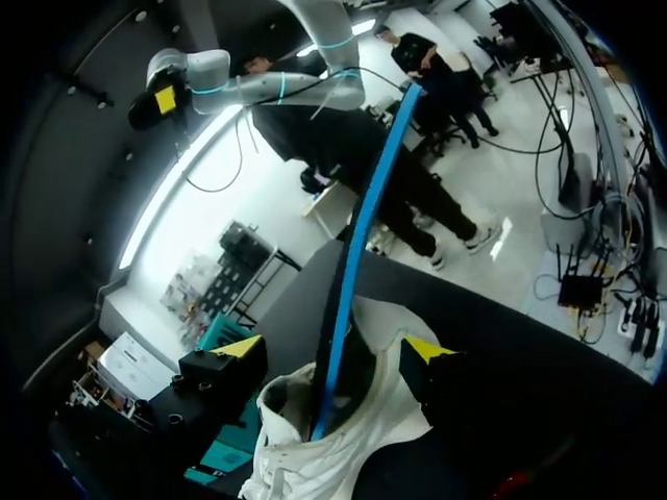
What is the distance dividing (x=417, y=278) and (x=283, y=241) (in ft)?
9.11

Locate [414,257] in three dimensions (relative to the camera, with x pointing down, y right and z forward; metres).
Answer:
(0.018, 0.615, 1.616)

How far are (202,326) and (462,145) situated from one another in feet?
14.37

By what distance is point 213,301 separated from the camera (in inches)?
98.76

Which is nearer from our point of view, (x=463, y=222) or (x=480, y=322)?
(x=480, y=322)

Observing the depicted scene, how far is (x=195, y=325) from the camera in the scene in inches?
109.17

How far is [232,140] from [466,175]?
294.4 centimetres

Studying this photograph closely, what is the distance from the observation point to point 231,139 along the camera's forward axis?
255.7 centimetres

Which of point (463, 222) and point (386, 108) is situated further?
point (386, 108)

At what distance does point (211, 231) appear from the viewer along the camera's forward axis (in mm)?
2721

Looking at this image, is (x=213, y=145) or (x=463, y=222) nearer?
(x=463, y=222)

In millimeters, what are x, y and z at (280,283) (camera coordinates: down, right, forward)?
(400, -752, 3029)

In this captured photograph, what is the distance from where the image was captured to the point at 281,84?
1.547 ft

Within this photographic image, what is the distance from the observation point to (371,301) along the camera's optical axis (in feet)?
0.46

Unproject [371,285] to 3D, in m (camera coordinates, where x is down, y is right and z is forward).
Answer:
(0.052, 0.064, 0.373)

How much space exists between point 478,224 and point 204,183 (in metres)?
3.20

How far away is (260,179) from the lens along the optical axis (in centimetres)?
275.6

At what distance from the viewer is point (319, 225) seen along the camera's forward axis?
3.04 m

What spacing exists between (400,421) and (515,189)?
1670 mm

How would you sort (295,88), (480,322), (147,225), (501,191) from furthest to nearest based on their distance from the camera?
1. (147,225)
2. (501,191)
3. (295,88)
4. (480,322)

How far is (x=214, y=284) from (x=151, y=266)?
1406mm

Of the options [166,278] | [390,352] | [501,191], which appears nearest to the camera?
[390,352]

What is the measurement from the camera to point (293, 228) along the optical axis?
295.0 centimetres
